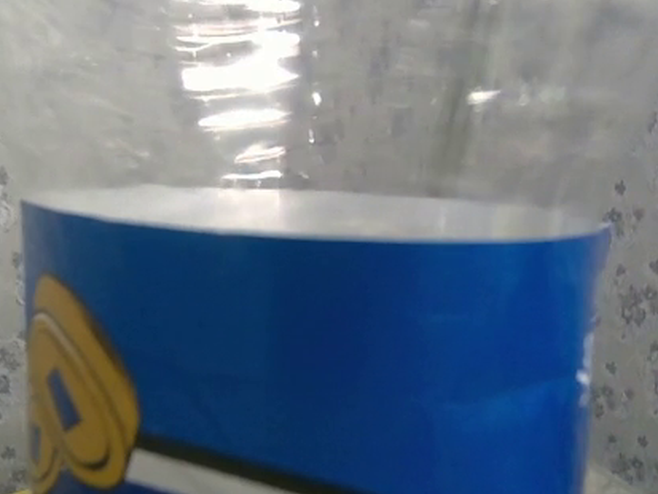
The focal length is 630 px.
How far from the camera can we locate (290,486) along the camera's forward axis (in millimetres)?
46

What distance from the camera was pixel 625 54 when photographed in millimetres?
615

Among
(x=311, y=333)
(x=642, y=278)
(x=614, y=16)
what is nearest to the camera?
(x=311, y=333)

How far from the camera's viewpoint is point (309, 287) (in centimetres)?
4.6

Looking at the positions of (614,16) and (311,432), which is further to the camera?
(614,16)

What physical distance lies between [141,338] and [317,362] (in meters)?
0.01

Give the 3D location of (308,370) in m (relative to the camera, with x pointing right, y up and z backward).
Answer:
(-0.002, -0.009, -0.046)

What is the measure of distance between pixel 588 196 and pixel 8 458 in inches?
24.20

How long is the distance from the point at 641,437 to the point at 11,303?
659 mm

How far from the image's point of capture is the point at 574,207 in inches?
27.29

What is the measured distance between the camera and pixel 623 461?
0.73m

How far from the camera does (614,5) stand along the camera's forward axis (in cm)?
59.6

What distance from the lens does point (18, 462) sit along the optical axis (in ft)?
1.65

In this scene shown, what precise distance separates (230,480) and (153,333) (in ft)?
0.04

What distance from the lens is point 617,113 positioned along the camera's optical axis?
641 mm

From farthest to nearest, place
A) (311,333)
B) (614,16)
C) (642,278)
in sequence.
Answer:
1. (642,278)
2. (614,16)
3. (311,333)

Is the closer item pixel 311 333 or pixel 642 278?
pixel 311 333

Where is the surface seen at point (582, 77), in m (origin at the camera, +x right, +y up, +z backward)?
(0.242, 0.163, -0.628)

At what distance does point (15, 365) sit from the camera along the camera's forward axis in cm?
46.5

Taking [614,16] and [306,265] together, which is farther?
[614,16]

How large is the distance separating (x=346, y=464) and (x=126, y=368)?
0.02 metres

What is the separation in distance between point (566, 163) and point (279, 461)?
2.246 ft

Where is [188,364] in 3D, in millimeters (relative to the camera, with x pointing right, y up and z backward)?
(-11, -9, -47)
